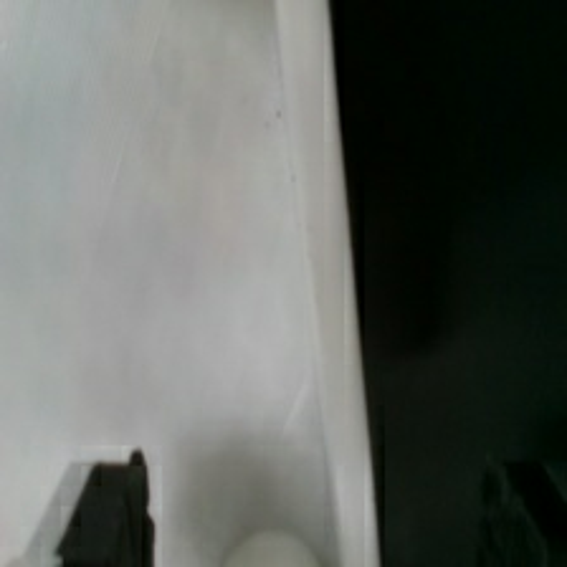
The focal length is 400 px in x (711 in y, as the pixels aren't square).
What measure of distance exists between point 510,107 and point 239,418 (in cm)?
7.5

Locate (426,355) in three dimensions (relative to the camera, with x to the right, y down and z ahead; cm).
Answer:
(3.5, 1.1, 10.1)

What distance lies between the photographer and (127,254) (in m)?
0.09

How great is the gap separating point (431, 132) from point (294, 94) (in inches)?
1.25

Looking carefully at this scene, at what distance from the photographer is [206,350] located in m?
0.10

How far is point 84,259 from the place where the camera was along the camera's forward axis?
0.09 metres

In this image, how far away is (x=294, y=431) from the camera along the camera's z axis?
0.328 ft

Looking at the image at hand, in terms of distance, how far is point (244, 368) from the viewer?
9.6 centimetres

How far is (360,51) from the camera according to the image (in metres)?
0.09

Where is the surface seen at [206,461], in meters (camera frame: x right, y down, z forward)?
(-0.020, 0.026, 0.100)

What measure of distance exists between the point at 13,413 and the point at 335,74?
8.6cm

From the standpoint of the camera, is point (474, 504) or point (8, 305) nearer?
point (8, 305)

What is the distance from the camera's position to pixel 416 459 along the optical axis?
0.349ft

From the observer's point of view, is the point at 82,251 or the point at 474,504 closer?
the point at 82,251

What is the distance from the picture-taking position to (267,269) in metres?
0.09

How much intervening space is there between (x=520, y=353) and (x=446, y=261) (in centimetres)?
2.6

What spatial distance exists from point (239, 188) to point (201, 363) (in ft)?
0.08

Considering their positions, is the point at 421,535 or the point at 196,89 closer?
the point at 196,89

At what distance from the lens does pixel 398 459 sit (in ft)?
0.35

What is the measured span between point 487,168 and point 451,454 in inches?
1.69

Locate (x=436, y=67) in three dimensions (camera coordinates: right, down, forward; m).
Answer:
(0.033, -0.026, 0.089)
